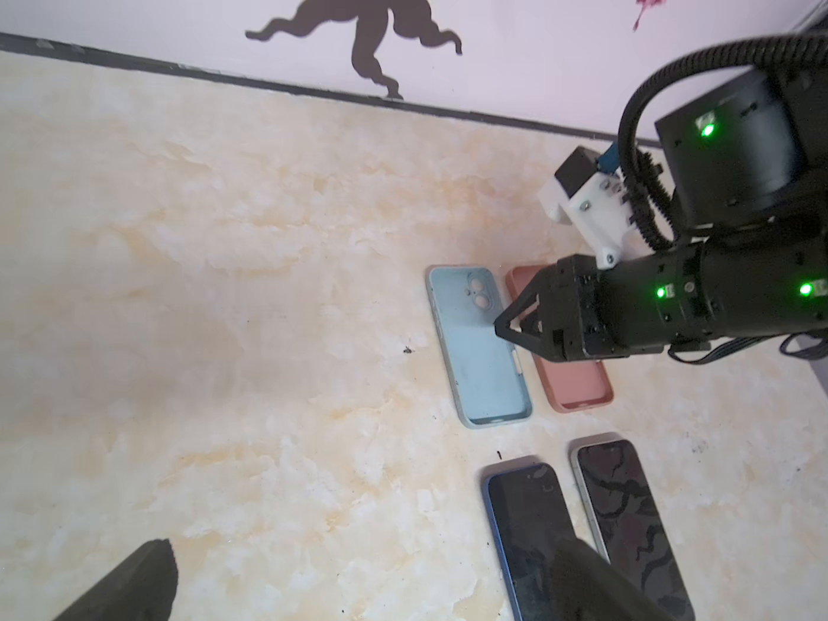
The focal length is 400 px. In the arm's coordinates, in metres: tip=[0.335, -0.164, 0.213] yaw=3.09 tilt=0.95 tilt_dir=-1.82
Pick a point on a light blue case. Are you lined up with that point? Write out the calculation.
Light blue case: pixel (477, 350)
Where the gripper would land if lowered straight down: (281, 553)
Gap right in the image ≈ 0.170 m
Gap up in the image ≈ 0.161 m
Image right, in the arm's axes = (cos(yaw), sin(yaw)) = (cos(3.09), sin(3.09)) = (-0.999, 0.052)
Image up, in the arm's axes = (-sin(yaw), cos(yaw)) = (-0.052, -0.999)
Move = gap right * image right + gap up * image up = 0.170 * (-0.999, 0.052) + 0.161 * (-0.052, -0.999) = (-0.178, -0.152) m
New position = tip + move = (0.335, -0.164) + (-0.178, -0.152) = (0.157, -0.316) m
Length of the move = sqrt((-0.178)^2 + (-0.152)^2) = 0.234 m
Lined up (within 0.02 m)? 0.234 >= 0.02, so no
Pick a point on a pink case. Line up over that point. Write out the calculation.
Pink case: pixel (575, 379)
Where the gripper would land if lowered straight down: (281, 553)
Gap right in the image ≈ 0.277 m
Gap up in the image ≈ 0.143 m
Image right, in the arm's axes = (cos(yaw), sin(yaw)) = (cos(3.09), sin(3.09)) = (-0.999, 0.052)
Image up, in the arm's axes = (-sin(yaw), cos(yaw)) = (-0.052, -0.999)
Move = gap right * image right + gap up * image up = 0.277 * (-0.999, 0.052) + 0.143 * (-0.052, -0.999) = (-0.284, -0.128) m
New position = tip + move = (0.335, -0.164) + (-0.284, -0.128) = (0.051, -0.292) m
Length of the move = sqrt((-0.284)^2 + (-0.128)^2) = 0.312 m
Lined up to begin with (within 0.02 m)? 0.312 >= 0.02, so no
